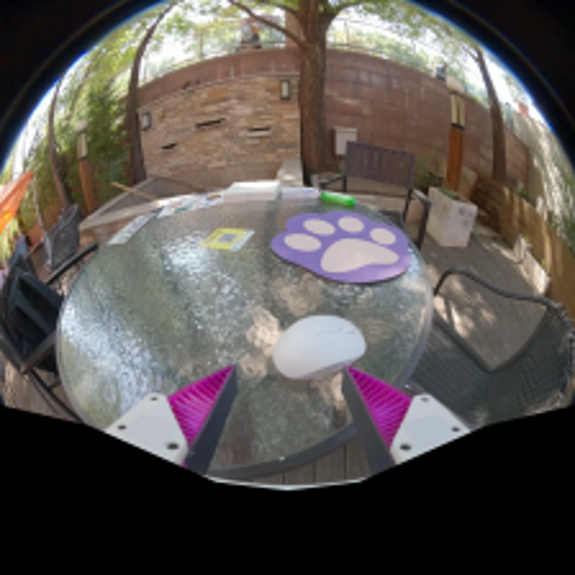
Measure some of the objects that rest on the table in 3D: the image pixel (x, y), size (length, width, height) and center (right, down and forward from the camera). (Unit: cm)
1. white computer mouse: [311, 347], [9.4, 5.3, 3.4], [3.3, 6.2, 21.8] cm

